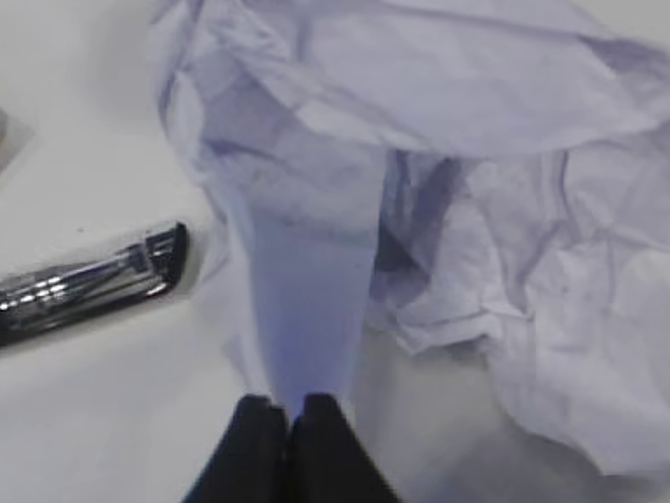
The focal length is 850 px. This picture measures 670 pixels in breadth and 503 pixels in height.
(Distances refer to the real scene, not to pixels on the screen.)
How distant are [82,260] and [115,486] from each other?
45 millimetres

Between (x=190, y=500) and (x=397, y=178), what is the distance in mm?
94

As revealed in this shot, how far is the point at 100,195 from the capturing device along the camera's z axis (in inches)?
6.89

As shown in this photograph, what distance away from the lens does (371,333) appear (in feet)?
0.564

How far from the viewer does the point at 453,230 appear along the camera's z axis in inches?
6.50

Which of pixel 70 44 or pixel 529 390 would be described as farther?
pixel 70 44

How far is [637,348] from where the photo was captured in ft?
0.522

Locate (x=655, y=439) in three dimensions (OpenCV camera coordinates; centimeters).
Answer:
(5.6, 3.3, 15.3)

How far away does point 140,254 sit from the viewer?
164mm

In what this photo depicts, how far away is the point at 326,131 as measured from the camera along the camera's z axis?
163 mm

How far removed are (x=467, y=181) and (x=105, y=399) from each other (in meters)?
0.082

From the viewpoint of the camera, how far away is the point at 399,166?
0.554 ft

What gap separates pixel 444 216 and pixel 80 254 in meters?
0.073

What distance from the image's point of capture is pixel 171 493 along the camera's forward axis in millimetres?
160

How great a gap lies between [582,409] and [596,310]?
0.062 feet

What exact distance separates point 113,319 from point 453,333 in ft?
0.218

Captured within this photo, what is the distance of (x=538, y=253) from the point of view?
16.4cm

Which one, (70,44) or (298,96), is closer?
(298,96)

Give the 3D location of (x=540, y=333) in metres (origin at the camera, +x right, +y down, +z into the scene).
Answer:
(0.037, 0.015, 0.158)

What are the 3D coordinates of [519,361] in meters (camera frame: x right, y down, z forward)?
(0.033, 0.020, 0.158)
